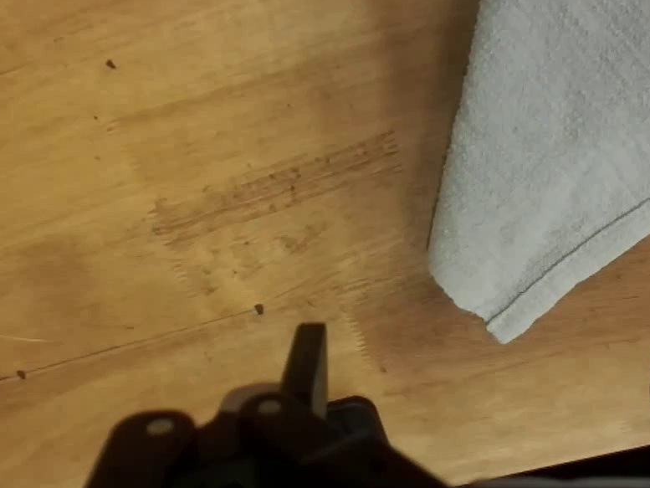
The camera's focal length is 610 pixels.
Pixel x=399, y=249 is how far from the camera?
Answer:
322 mm
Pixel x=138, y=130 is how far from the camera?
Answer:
317 mm
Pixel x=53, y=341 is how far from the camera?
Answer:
368 mm
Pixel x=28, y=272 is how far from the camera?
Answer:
353 mm
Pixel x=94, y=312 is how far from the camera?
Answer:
358 mm
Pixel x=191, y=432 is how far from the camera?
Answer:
109 mm
